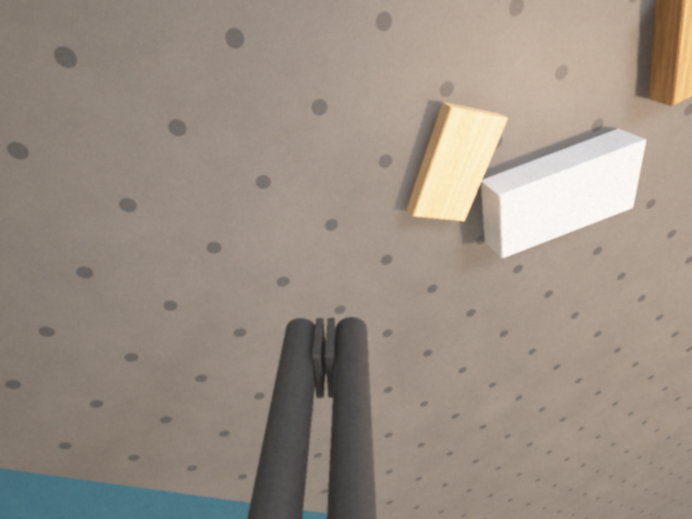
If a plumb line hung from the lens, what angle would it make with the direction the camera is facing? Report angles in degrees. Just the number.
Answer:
38
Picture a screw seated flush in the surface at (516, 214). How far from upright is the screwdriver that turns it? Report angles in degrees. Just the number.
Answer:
0
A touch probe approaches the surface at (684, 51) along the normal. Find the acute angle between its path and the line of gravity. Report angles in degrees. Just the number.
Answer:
2
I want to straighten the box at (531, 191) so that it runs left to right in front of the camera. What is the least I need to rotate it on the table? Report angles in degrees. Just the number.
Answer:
15
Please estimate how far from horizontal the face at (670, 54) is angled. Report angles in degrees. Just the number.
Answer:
90
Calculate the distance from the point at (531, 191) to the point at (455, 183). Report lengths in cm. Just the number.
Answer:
4
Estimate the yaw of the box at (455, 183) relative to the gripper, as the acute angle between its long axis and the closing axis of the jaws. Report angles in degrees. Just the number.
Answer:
74
